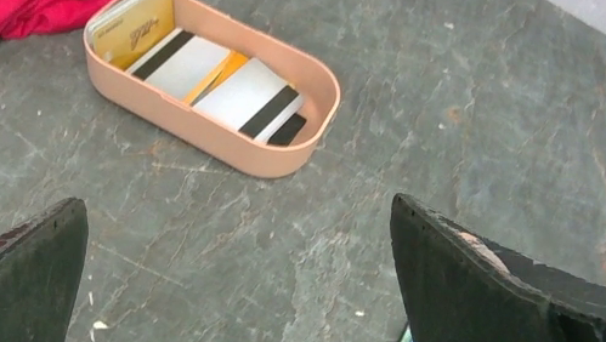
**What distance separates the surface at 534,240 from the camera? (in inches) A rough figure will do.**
Depth: 16 inches.

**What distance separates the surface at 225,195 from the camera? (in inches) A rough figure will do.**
Depth: 14 inches.

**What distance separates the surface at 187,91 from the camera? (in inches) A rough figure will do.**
Depth: 15 inches.

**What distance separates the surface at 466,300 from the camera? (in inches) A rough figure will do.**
Depth: 4 inches.

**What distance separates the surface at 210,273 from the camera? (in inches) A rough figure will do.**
Depth: 13 inches.

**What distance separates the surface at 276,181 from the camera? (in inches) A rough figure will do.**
Depth: 15 inches.

